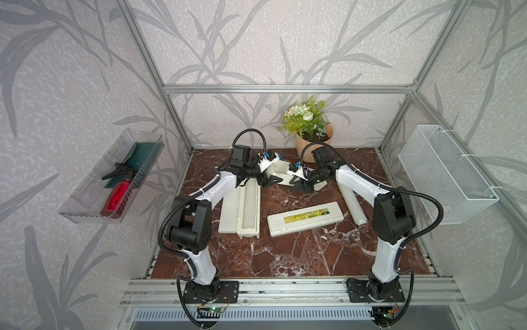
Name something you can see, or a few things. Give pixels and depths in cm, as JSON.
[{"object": "right cream dispenser lid", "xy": [314, 216], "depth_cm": 91.4}, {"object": "green folded cloth", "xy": [150, 151], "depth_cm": 71.4}, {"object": "green artificial plant", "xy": [309, 119], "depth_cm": 93.7}]
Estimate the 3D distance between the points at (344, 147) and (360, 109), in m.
0.26
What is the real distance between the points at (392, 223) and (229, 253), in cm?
63.3
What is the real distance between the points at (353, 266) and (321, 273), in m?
0.14
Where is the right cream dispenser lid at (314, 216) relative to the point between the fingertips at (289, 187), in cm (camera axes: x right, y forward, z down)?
11.3, 3.6, 13.8
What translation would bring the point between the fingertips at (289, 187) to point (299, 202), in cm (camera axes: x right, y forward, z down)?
5.7, 11.8, 9.0
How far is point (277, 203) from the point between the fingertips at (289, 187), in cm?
16.0
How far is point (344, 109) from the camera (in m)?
1.07
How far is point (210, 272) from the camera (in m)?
0.63
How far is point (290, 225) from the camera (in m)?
0.89
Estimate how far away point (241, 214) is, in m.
0.88
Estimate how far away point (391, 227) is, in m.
0.52
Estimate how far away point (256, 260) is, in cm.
83.0
